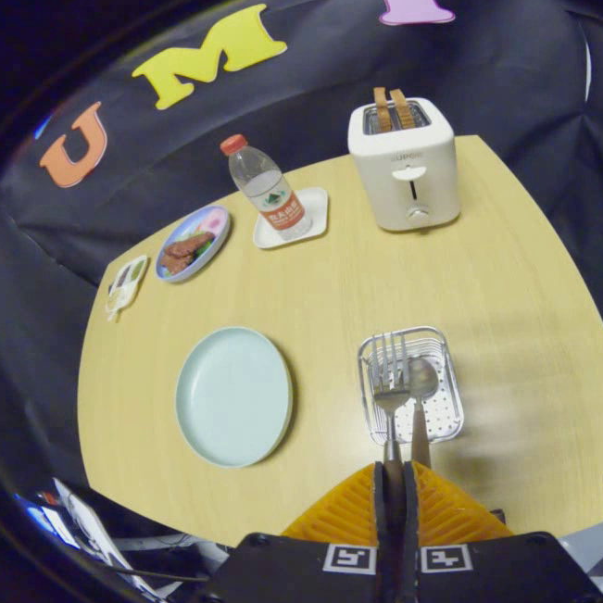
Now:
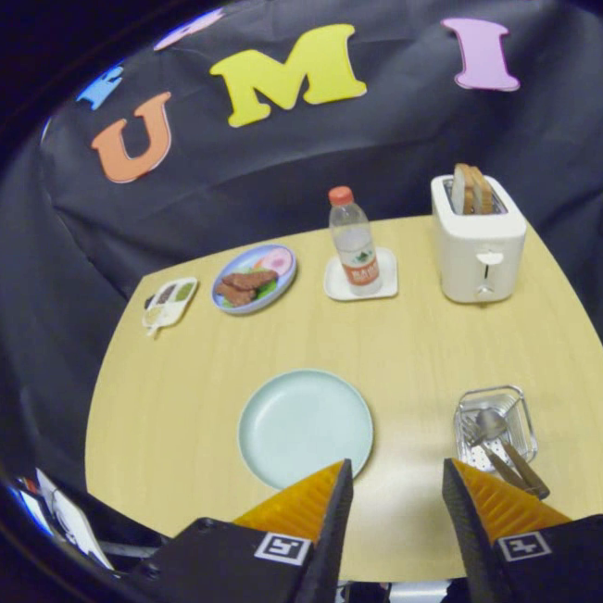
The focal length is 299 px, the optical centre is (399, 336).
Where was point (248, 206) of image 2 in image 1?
[190, 175]
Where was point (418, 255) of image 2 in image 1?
[350, 189]
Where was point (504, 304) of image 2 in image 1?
[449, 228]
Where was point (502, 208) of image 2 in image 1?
[424, 121]
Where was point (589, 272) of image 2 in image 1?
[572, 202]
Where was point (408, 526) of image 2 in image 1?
hidden
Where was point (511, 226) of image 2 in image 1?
[432, 135]
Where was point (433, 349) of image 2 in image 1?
[362, 288]
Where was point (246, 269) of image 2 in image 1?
[186, 235]
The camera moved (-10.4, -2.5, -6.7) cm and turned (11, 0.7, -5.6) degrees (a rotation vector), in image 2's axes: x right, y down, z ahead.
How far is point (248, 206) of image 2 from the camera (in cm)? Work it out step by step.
Match in image 1: (190, 175)
Lens distortion: too large to triangulate
Depth ≈ 67.9 cm
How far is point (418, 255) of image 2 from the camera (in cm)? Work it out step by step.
Match in image 1: (350, 189)
Lens distortion: too large to triangulate
Depth ≈ 59.7 cm
